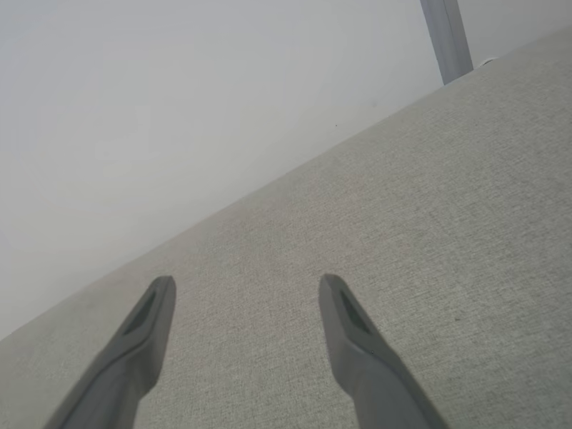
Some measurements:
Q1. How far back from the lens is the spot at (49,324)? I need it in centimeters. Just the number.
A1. 48.5

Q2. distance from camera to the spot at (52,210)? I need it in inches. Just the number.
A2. 23.8

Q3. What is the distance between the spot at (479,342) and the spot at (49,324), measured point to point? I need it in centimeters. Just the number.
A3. 54.8

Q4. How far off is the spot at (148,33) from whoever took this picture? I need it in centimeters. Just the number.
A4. 48.8

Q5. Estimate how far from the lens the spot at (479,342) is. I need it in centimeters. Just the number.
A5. 19.1

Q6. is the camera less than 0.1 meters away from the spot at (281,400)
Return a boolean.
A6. false

